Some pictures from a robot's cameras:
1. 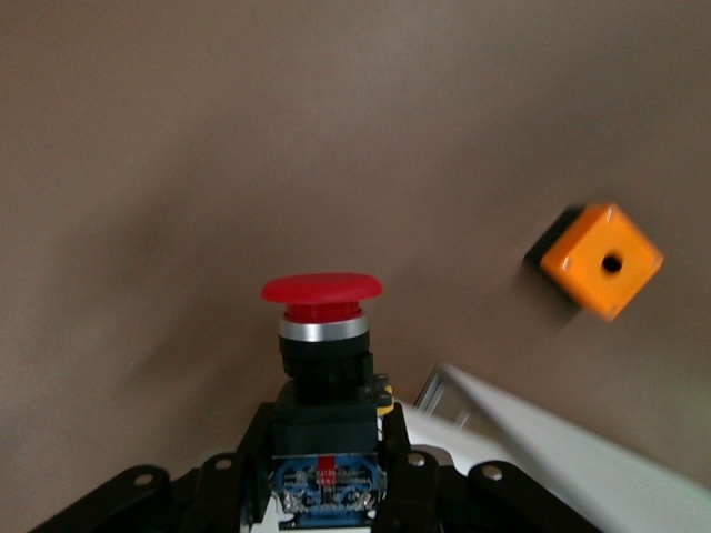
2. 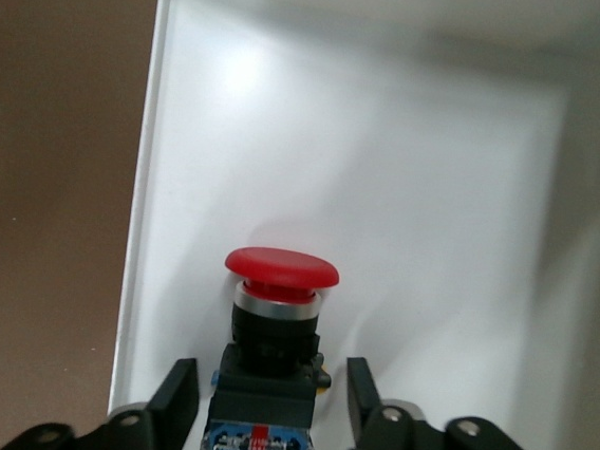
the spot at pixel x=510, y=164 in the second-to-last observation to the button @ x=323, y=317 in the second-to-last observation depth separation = 28.3 cm
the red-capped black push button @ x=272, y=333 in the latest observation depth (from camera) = 14.3 cm
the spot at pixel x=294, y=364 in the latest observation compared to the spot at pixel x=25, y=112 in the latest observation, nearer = The spot at pixel x=294, y=364 in the latest observation
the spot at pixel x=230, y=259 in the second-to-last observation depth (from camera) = 39.8 cm
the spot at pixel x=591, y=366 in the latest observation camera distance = 18.7 cm
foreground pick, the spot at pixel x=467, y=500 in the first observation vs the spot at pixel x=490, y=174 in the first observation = The spot at pixel x=467, y=500 in the first observation
